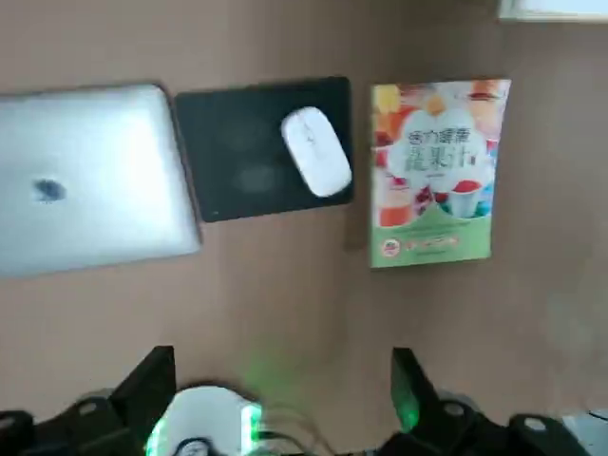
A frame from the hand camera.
(1) Which word, right or left, makes 'the laptop at [96, 195] is not to the ___ of the gripper' true from the camera's view?
(a) right
(b) left
Solution: a
(2) A cursor meant for the vegetable-and-fruit-juice book at [435, 140] was placed on the laptop at [96, 195] by mistake. Which direction, as seen in this photo, corrects it: right or left?
(a) left
(b) right
Solution: b
(3) Which answer, left or right, is the mistaken side of the gripper where the vegetable-and-fruit-juice book at [435, 140] sits in the camera view?
(a) right
(b) left
Solution: b
